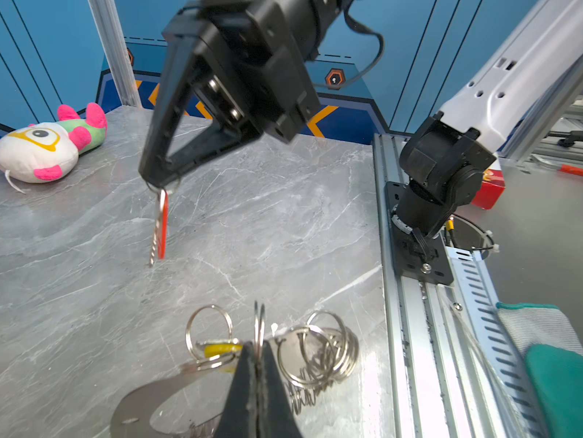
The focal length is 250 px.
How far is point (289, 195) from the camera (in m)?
0.441
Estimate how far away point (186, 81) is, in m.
0.128
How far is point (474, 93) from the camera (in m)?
0.266
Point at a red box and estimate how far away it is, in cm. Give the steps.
Position in the image: (492, 187)
Opposite edges: (482, 208), (500, 166)
Size in pixels = sqrt((500 - 482)^2 + (208 - 166)^2) = 46 px
Physical size ≈ 8.0 cm
Depth = focal length * physical size / size in pixels = 250 * 8.0 / 46 = 43.5 cm
